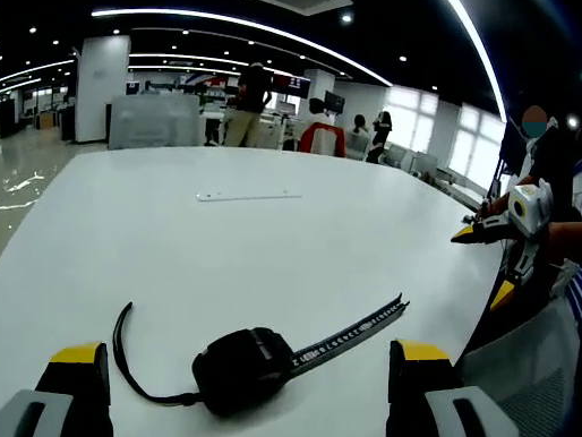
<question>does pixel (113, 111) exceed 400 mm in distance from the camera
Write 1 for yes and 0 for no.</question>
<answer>1</answer>
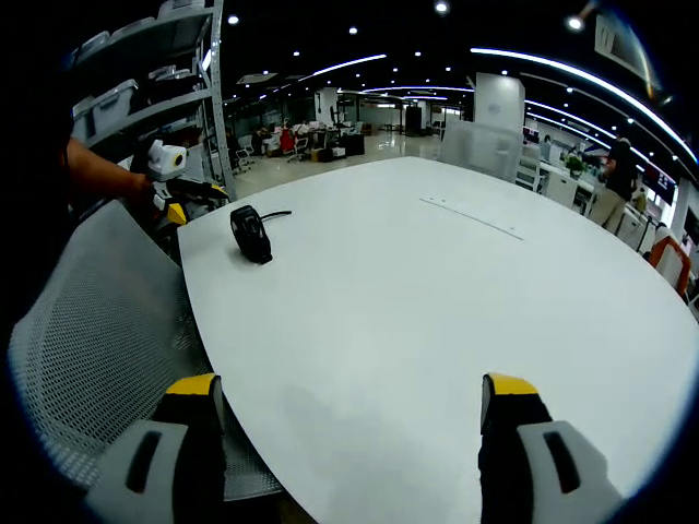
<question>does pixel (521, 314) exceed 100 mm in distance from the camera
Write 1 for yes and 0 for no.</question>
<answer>1</answer>
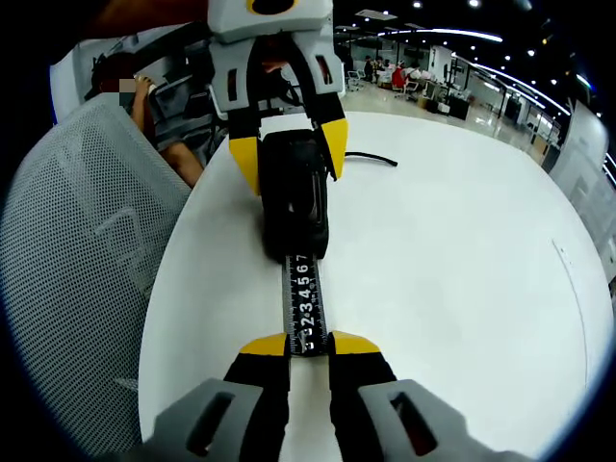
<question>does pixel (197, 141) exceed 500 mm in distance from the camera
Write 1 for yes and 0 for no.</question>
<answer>1</answer>
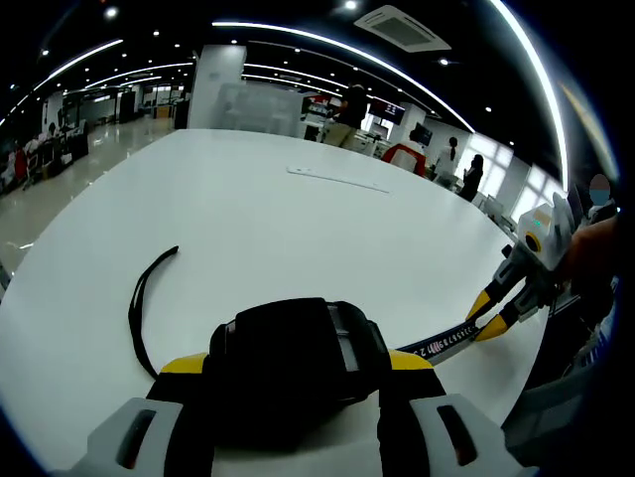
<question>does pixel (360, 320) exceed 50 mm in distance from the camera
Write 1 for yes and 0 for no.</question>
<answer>1</answer>
